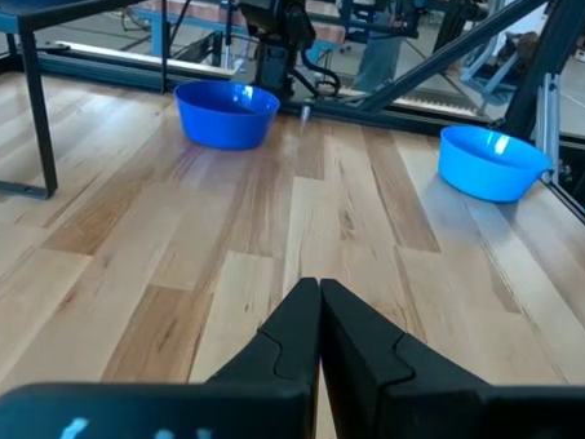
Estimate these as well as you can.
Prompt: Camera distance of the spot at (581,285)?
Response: ~35.0 centimeters

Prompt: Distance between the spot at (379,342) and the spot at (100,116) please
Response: ~50.5 centimeters

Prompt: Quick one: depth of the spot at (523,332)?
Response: ~29.0 centimeters

